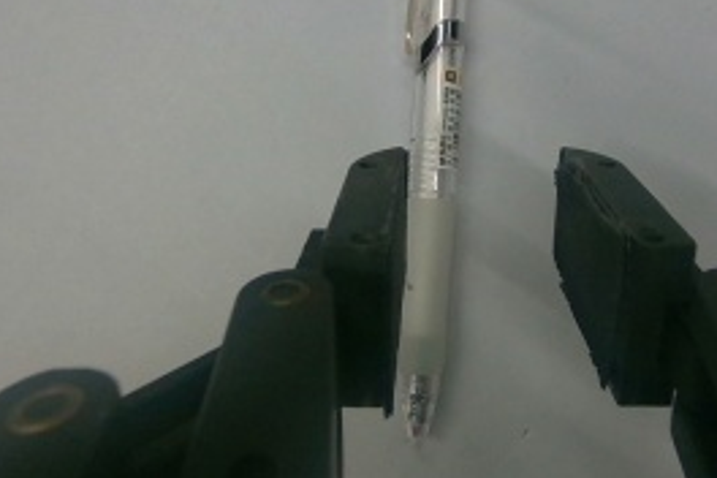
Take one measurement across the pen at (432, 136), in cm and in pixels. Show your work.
Actual size ≈ 1.2 cm
Opposite edges: (411, 136), (460, 138)
Size in the image = √((460 - 411)² + (138 - 136)²) = 49 px
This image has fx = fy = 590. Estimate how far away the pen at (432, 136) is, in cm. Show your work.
Depth = focal length × actual size / size in the image = 590 × 1.2 / 49 = 14.4 cm
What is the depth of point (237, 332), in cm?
6.4
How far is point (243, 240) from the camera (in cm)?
15.0
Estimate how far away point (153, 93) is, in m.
0.162
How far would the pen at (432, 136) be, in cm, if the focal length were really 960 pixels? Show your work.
Depth = focal length × actual size / size in the image = 960 × 1.2 / 49 = 23.5 cm
